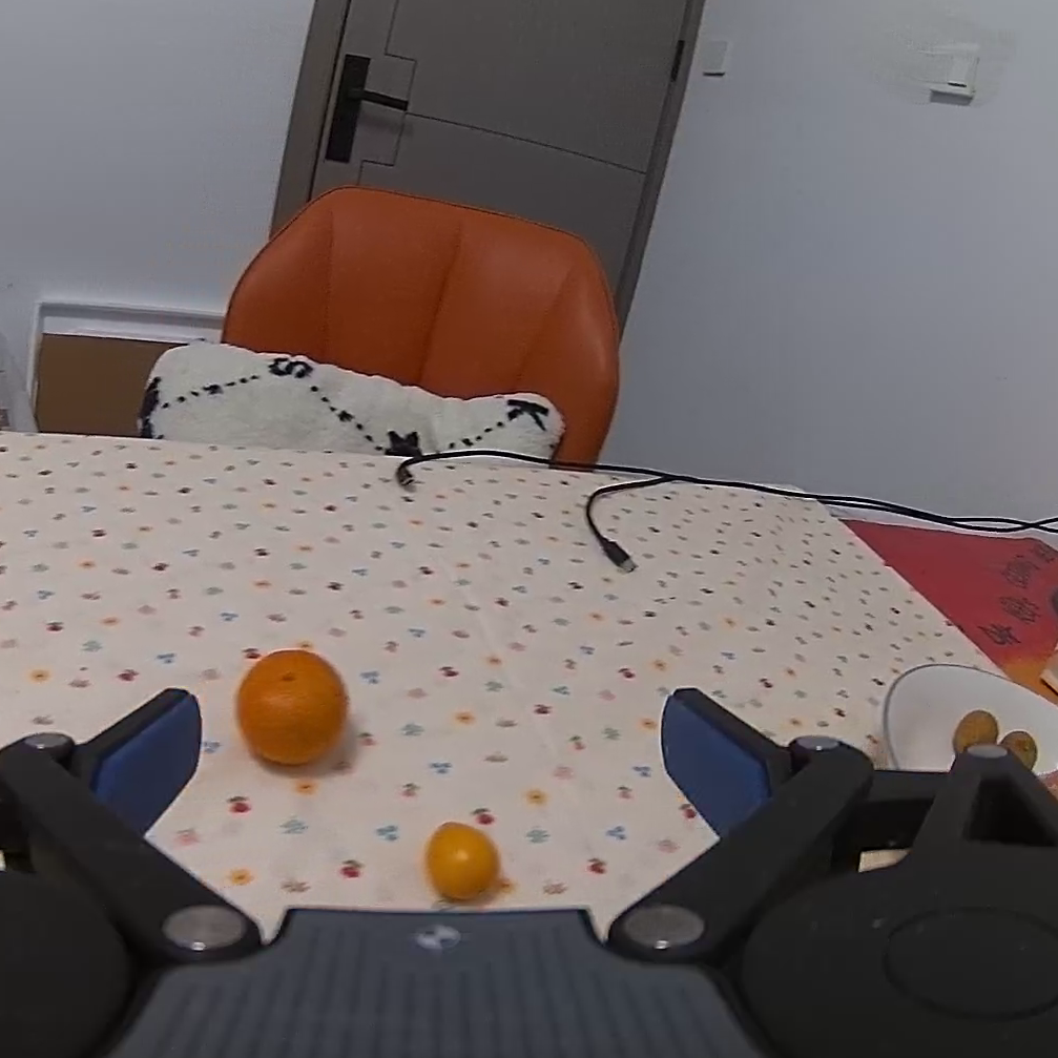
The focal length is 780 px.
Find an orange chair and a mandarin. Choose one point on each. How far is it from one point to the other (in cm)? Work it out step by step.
Orange chair: pixel (433, 307), depth ≈ 97.0 cm
Mandarin: pixel (291, 706), depth ≈ 26.7 cm
Gap in the image plane ≈ 33.2 cm
Depth gap = 97.0 − 26.7 = 70.3 cm
Total distance = √(gap in the image plane² + depth gap²) = √(33.2² + 70.3²) = 77.7 cm
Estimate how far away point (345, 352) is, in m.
0.96
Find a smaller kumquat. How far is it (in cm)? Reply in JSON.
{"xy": [461, 858], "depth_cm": 23.6}
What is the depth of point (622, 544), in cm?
51.4
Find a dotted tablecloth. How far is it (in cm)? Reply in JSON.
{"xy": [233, 548], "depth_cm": 41.1}
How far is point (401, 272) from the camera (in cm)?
95.3
